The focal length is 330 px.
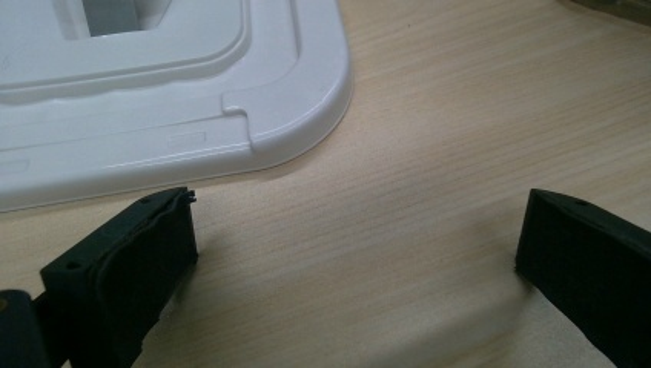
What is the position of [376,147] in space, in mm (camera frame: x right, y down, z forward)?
(18, -13, 117)

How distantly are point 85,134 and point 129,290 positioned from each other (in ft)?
0.234

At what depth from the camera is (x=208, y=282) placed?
0.321 feet

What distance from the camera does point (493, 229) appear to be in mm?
104

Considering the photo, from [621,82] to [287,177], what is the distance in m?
0.134

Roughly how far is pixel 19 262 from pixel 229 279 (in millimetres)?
64

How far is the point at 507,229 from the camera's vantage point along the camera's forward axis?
0.104 m

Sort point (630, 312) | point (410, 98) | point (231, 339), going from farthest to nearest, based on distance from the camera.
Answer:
point (410, 98)
point (231, 339)
point (630, 312)

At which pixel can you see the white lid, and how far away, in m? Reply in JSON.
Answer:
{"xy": [154, 92], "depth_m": 0.118}

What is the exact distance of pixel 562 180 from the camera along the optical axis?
11.1 cm

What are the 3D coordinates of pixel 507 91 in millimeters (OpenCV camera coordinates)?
(70, -36, 127)

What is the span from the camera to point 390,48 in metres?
0.136

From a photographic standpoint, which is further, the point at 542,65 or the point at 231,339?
the point at 542,65

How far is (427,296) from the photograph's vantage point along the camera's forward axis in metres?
0.096

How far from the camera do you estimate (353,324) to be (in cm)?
9.3

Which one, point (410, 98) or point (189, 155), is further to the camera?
point (410, 98)

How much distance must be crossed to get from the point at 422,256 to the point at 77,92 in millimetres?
129

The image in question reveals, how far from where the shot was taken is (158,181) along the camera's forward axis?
4.23 inches
